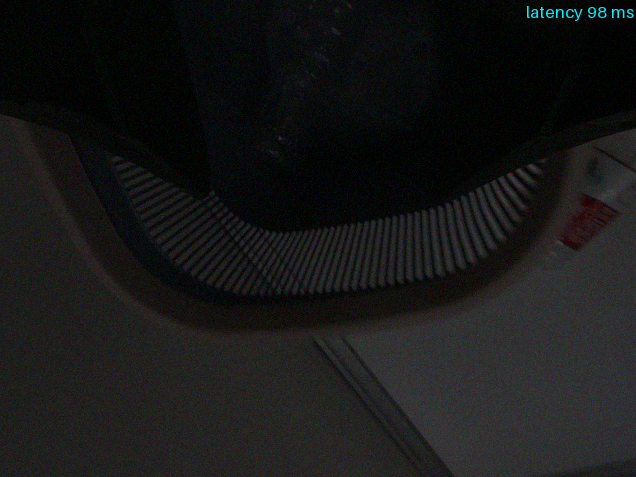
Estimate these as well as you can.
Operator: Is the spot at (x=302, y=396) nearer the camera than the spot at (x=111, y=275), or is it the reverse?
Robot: spot at (x=111, y=275)
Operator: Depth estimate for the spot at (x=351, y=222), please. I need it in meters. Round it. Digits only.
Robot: 0.30
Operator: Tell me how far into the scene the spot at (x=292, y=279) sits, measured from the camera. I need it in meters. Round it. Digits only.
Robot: 0.24
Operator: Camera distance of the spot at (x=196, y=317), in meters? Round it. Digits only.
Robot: 0.22
